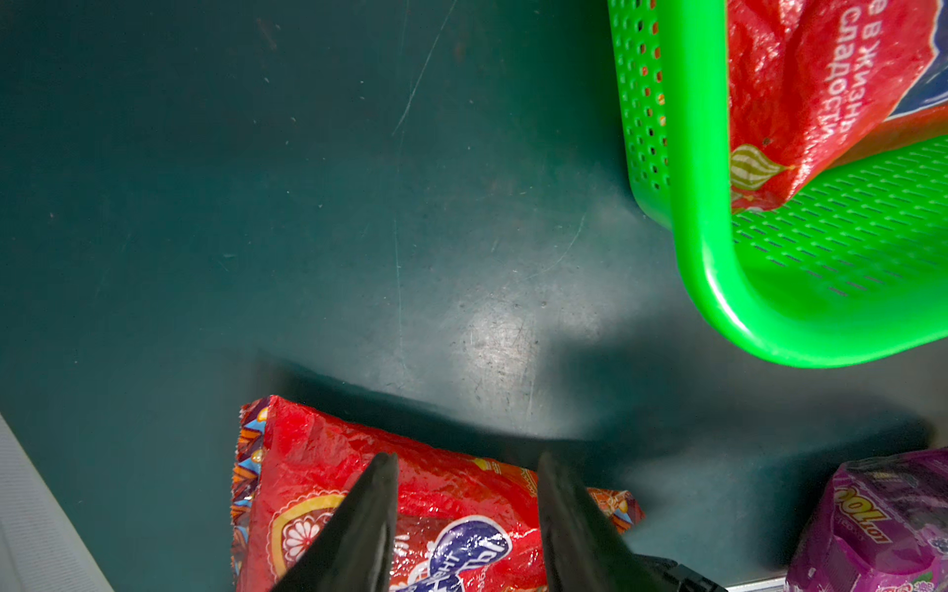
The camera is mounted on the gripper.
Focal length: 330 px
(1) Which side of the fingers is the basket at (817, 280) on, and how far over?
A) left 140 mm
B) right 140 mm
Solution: B
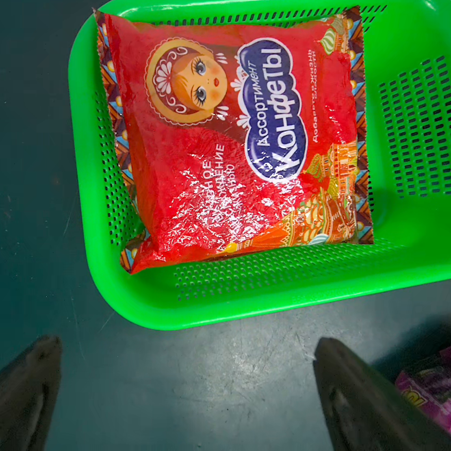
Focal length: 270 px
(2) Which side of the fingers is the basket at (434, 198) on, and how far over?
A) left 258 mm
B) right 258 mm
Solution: B
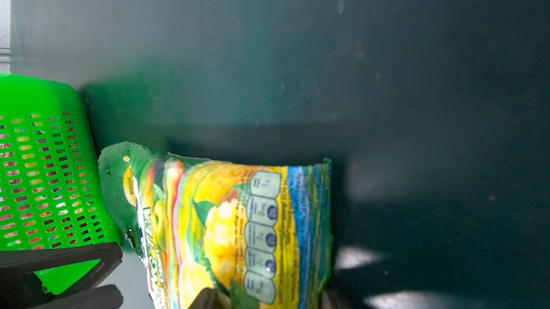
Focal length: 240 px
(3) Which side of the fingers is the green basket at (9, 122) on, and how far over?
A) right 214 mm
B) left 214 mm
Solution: B
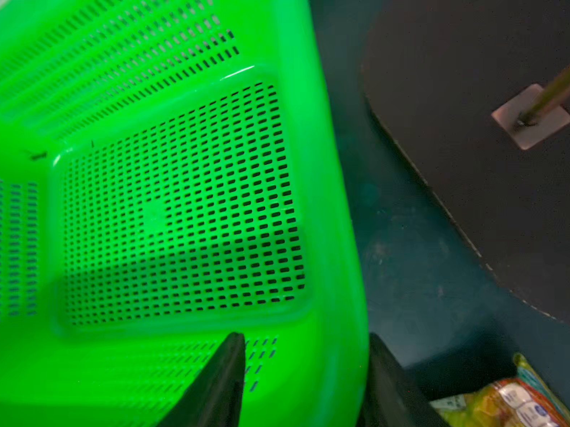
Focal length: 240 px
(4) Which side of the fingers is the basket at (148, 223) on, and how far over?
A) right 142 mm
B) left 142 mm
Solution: B
